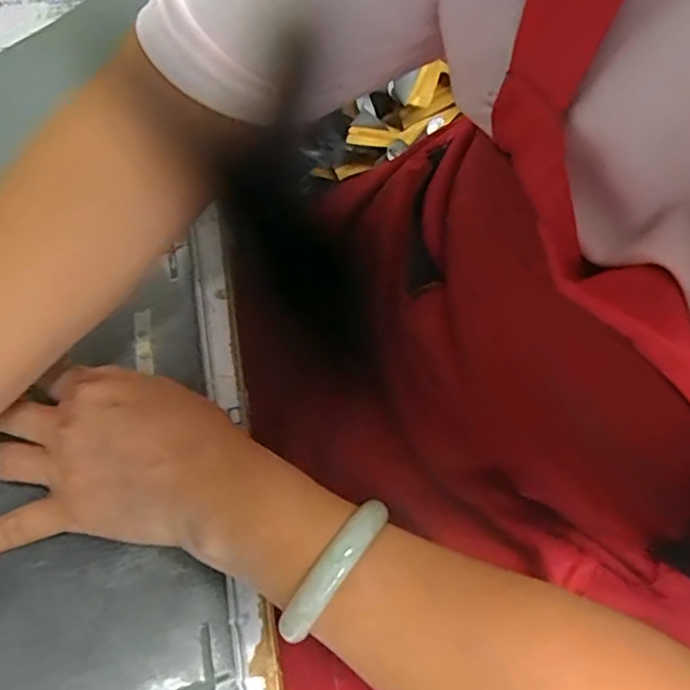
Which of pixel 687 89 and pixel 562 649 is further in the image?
pixel 562 649

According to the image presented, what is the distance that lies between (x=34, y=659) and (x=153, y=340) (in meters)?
0.17

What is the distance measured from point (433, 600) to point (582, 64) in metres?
0.20

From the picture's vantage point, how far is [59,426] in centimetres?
26.5

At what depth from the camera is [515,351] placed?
1.061 ft

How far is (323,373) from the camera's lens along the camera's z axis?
0.47m

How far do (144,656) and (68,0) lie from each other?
0.67 metres

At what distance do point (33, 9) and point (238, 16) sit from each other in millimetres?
535

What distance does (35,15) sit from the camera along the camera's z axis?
0.60m

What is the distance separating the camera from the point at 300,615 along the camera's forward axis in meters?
0.24

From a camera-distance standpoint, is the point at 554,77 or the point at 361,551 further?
the point at 361,551

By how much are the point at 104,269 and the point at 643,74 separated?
0.741ft

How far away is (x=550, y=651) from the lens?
21.7 centimetres

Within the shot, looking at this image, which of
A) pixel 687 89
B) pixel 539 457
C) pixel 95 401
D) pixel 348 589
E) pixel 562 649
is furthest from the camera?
pixel 539 457

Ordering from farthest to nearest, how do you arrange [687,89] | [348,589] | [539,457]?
[539,457] → [348,589] → [687,89]

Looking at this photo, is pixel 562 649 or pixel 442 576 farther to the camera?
pixel 442 576

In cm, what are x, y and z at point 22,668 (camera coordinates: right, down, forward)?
(-14.5, 14.4, 25.3)

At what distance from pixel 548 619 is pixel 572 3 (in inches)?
8.67

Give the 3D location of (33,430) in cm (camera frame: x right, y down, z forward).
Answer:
(-15.2, 4.2, 27.3)

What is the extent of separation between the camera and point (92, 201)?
24.5 cm

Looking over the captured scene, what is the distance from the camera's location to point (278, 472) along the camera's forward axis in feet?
0.88

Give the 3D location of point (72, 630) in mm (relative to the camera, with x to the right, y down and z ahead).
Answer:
(-126, 131, 261)

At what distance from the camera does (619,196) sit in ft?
0.76
